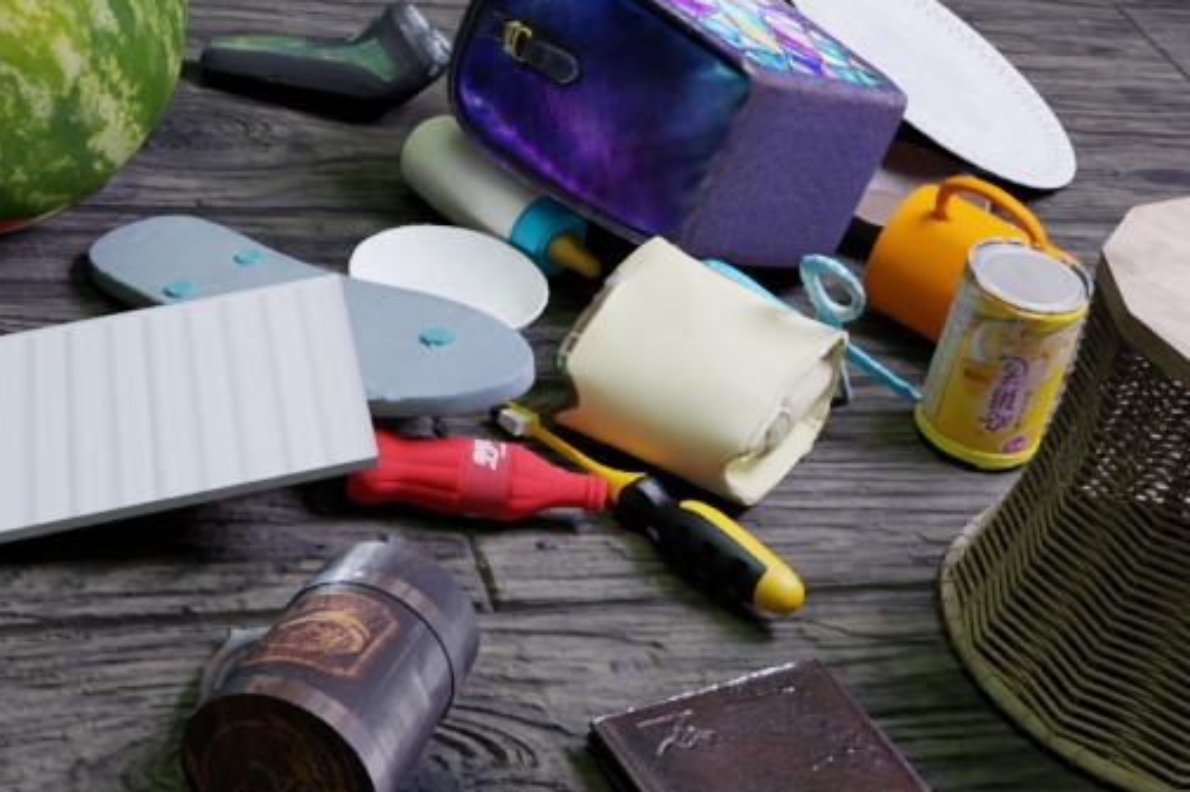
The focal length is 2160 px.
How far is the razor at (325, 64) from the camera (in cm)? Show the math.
Edges: (205, 77), (441, 31)
Real span parallel to the image plane ≈ 14.5 cm
Span in pixels = √((441 − 205)² + (77 − 31)²) = 240 px
Depth = focal length × real span / span in pixels = 2160 × 14.5 / 240 = 130.5 cm
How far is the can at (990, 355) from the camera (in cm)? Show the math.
Edges: (1039, 248), (963, 462)
Real span parallel to the image plane ≈ 11.8 cm
Span in pixels = √((1039 − 963)² + (462 − 248)²) = 227 px
Depth = focal length × real span / span in pixels = 2160 × 11.8 / 227 = 112.3 cm
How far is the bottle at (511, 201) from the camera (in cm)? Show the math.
Edges: (410, 132), (599, 278)
Real span parallel to the image plane ≈ 13.2 cm
Span in pixels = √((599 − 410)² + (278 − 132)²) = 239 px
Depth = focal length × real span / span in pixels = 2160 × 13.2 / 239 = 119.3 cm
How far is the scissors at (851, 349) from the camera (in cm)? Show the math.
Edges: (715, 258), (906, 401)
Real span parallel to the image plane ≈ 12.2 cm
Span in pixels = √((906 − 715)² + (401 − 258)²) = 239 px
Depth = focal length × real span / span in pixels = 2160 × 12.2 / 239 = 110.3 cm
